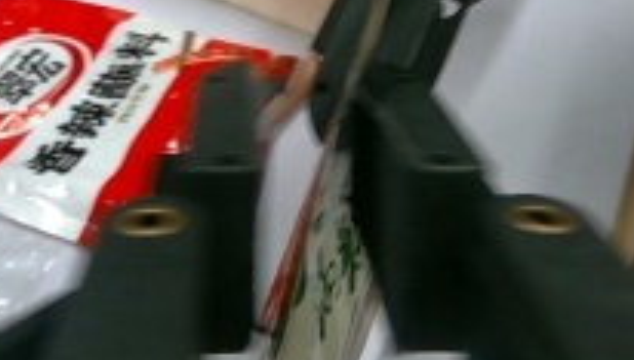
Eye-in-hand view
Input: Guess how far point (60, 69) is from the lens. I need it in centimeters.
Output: Roughly 35.3 centimeters
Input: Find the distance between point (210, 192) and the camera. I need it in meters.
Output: Roughly 0.084 meters
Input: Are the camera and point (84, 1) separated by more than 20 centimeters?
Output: Yep
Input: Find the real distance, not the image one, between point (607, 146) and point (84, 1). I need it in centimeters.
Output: Roughly 30.9 centimeters
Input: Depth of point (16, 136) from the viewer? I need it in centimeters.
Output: Roughly 31.9 centimeters
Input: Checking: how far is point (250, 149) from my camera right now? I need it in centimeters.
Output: Roughly 8.9 centimeters
